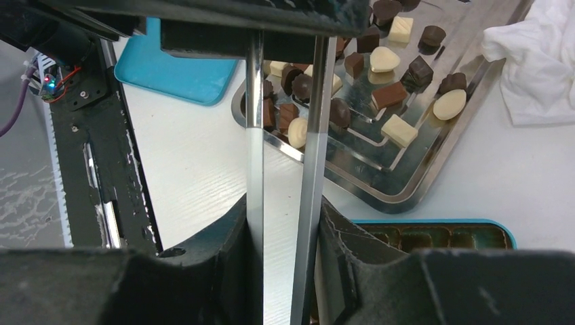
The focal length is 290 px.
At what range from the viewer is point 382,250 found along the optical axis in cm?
7.5

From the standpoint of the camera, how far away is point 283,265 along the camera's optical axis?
13.01 inches

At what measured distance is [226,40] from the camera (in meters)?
0.108

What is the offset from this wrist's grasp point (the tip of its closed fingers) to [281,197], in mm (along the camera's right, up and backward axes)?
(-4, -24, -200)

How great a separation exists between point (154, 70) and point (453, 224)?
0.429m

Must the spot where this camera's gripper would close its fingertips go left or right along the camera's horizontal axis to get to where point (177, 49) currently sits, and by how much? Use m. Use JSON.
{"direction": "left", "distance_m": 0.040}

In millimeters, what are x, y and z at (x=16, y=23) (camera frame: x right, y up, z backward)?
(-323, 168, -350)

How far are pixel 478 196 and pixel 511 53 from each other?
0.152m

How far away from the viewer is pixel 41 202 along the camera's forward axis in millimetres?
412

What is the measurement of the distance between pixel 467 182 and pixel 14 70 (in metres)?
0.697

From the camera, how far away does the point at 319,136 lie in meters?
0.099

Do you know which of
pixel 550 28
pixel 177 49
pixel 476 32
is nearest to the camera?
pixel 177 49

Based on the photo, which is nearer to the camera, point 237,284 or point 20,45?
point 237,284

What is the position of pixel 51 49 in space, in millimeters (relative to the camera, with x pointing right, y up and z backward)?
(-333, 162, -412)

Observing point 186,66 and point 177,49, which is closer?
point 177,49

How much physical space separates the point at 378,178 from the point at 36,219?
1.526 ft

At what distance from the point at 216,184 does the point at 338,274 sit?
0.318 metres

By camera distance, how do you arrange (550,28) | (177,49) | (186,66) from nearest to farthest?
(177,49) < (550,28) < (186,66)

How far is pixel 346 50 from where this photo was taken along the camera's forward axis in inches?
14.74

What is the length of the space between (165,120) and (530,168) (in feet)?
1.449

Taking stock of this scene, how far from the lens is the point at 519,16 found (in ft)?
1.115

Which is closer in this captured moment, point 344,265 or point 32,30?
point 344,265

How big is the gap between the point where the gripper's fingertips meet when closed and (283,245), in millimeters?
202

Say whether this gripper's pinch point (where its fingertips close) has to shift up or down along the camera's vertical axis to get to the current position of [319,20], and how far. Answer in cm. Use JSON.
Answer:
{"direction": "up", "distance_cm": 5.5}

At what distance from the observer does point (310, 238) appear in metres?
0.103

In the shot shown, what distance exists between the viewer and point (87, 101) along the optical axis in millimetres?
433

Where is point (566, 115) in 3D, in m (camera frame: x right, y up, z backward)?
(0.288, 0.049, -0.298)
